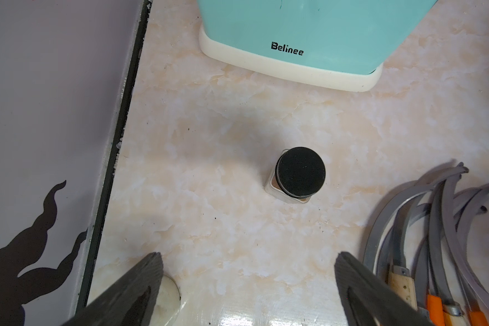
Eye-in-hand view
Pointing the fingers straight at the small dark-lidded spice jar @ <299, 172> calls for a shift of 0.046 meters to the right and 0.005 meters up.
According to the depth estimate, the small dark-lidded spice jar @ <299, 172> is 0.161 meters from the camera.
